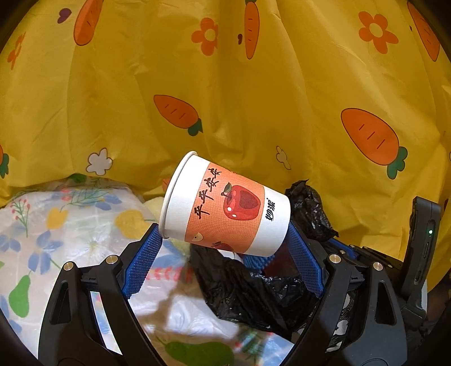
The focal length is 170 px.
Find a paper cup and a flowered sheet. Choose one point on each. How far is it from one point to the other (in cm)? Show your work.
Paper cup: at (212, 206), depth ≈ 9.9 cm
Flowered sheet: at (80, 219), depth ≈ 24.3 cm
Gap in the image plane ≈ 27.8 cm
Depth gap = 24.3 - 9.9 = 14.4 cm
Distance = sqrt(gap in the image plane^2 + depth gap^2) = sqrt(27.8^2 + 14.4^2) = 31.3 cm
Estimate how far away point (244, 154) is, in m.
0.452
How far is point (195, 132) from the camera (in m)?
0.466
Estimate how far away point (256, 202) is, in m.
0.106
